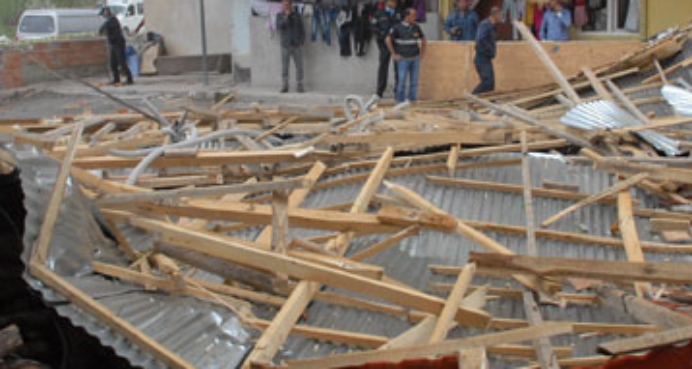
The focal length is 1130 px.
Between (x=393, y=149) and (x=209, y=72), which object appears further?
(x=209, y=72)

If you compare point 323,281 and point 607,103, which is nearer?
point 323,281

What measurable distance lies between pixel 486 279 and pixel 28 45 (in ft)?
66.8

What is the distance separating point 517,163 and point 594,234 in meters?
1.53

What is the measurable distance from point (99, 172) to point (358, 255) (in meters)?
2.18

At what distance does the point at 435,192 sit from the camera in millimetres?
8366

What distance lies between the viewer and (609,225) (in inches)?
296

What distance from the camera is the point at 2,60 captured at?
2286cm

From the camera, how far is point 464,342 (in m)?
5.17

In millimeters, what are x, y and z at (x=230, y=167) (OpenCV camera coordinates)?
(-870, -132, 8593)

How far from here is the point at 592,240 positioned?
7.09 meters

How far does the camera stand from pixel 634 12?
1924 cm

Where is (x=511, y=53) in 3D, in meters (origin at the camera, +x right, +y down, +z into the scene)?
(2.57, -2.04, 17.41)

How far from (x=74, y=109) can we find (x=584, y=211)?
409 inches

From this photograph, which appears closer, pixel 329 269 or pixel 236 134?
pixel 329 269

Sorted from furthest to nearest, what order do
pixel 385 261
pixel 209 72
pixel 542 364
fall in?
pixel 209 72
pixel 385 261
pixel 542 364

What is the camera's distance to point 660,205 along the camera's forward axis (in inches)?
306

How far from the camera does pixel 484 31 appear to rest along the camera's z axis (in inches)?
653

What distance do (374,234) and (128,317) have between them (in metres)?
1.92

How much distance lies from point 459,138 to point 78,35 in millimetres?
24557

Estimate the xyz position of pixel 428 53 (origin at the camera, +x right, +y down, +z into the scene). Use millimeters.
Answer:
(1363, -2180, 18641)

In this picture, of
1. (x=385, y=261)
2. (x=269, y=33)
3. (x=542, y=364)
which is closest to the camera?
(x=542, y=364)

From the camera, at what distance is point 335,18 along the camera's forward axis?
21.9 meters
